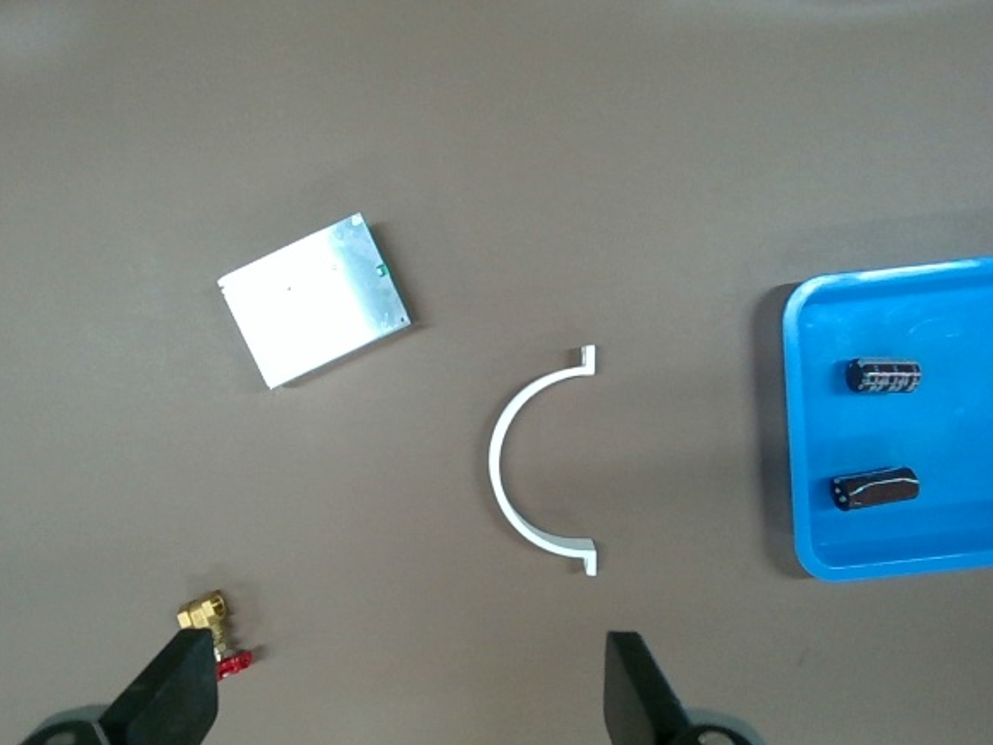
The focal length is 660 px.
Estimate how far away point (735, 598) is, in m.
0.603
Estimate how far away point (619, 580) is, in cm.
60.1
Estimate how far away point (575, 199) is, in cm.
56.9
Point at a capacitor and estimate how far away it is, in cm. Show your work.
Location: (874, 489)
Edge pixels: (833, 495), (917, 480)
Apparent span = sqrt((917 - 833)^2 + (495 - 480)^2) = 85 px
Real span ≈ 7.0 cm
Depth = focal length * real span / apparent span = 660 * 7.0 / 85 = 54.4 cm
